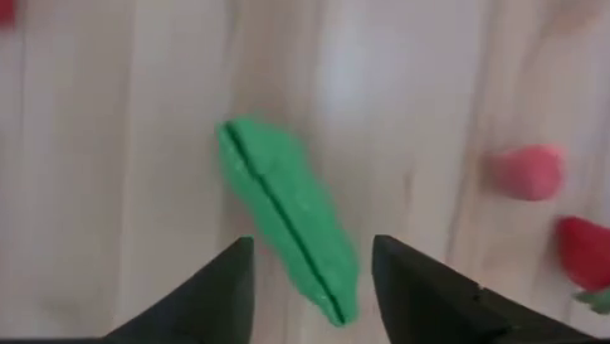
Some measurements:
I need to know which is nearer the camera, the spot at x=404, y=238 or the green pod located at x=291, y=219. green pod located at x=291, y=219
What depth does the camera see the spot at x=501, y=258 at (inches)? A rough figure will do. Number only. 8
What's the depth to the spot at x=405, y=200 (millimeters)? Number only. 198
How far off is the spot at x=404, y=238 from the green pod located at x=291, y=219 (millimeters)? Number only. 65
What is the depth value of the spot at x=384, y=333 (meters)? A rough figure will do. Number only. 0.21
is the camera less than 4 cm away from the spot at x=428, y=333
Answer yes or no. No.
